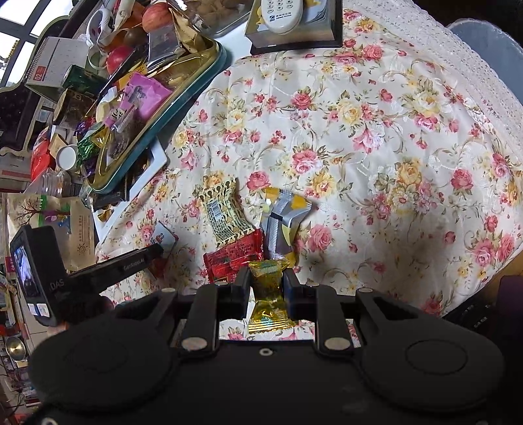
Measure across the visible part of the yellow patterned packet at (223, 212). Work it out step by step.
Real span: about 3.9 cm
Edges: (208, 219), (240, 206)
Span in the image = sqrt((240 - 208)^2 + (219 - 206)^2) = 35 px
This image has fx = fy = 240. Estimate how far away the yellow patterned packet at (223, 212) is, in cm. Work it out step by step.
Distance from the camera = focal length * real span / span in the image = 240 * 3.9 / 35 = 26.7 cm
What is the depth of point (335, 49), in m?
0.24
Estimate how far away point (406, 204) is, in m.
0.20
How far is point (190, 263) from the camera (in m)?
0.30
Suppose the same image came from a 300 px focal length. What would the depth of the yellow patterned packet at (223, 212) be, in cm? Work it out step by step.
Distance from the camera = focal length * real span / span in the image = 300 * 3.9 / 35 = 33.4 cm
